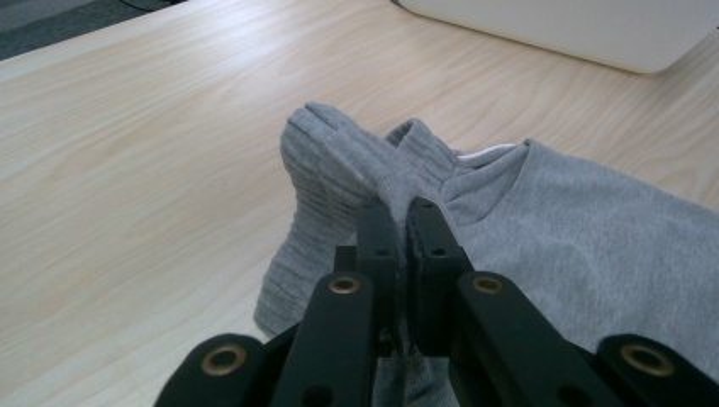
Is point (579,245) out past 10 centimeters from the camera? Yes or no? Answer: Yes.
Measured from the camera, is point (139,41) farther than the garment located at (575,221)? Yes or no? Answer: Yes.
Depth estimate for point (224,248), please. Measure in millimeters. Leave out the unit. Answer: 219
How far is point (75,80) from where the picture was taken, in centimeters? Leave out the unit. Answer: 26.1
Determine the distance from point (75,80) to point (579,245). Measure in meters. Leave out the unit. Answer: 0.363
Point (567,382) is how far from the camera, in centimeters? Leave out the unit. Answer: 4.9
